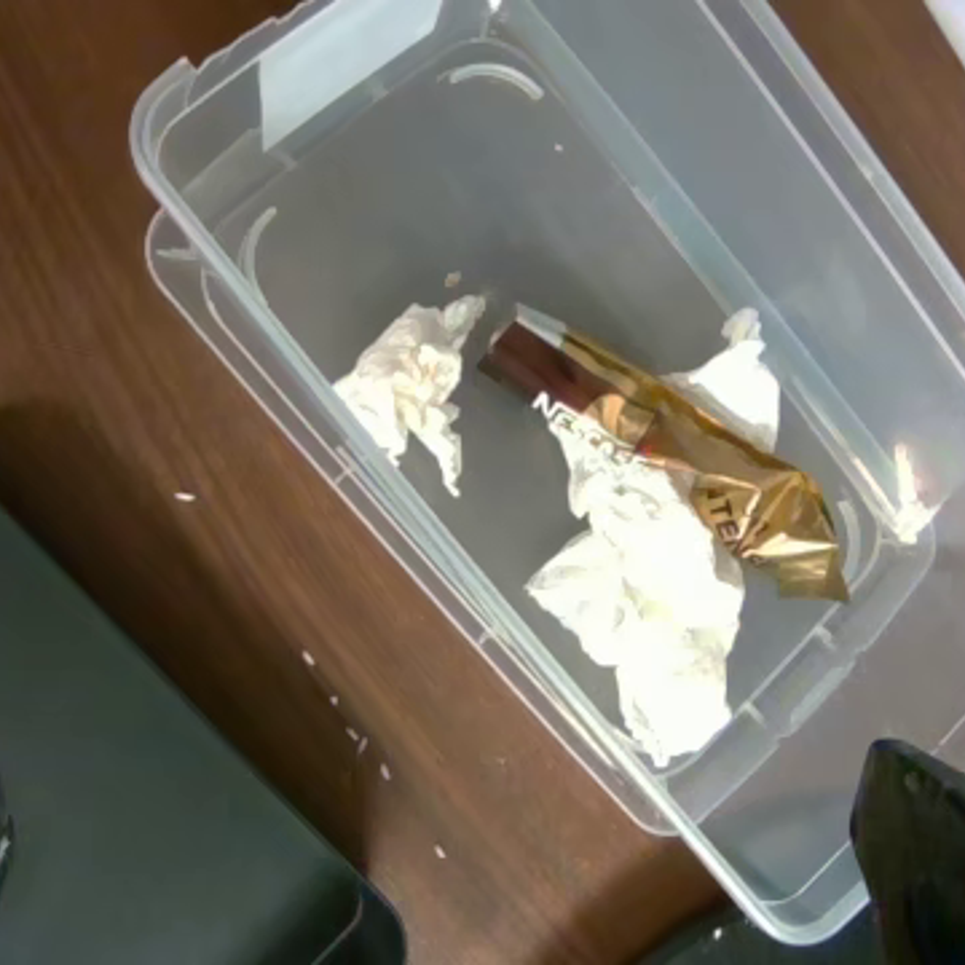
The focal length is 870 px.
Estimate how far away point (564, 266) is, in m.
0.364
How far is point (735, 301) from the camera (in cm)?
37.7
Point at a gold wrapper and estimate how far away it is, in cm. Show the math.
Position in the image: (754, 494)
Edge pixels: (516, 325), (840, 567)
Apparent size = sqrt((840 - 516)^2 + (567 - 325)^2) = 404 px
True size ≈ 15.4 cm
Distance from the camera = focal length * true size / apparent size = 870 * 15.4 / 404 = 33.2 cm
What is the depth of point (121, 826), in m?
0.317
